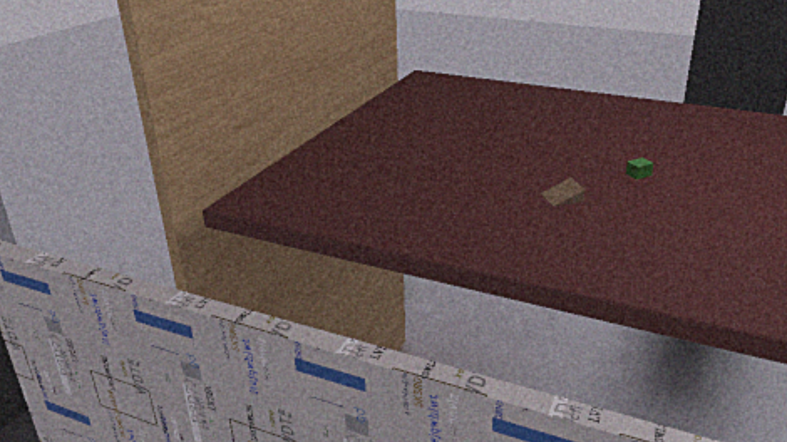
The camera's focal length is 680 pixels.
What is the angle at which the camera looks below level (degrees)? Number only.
29
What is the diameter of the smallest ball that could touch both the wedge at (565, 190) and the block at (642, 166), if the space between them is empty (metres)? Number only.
0.110
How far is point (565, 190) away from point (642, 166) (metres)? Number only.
0.142
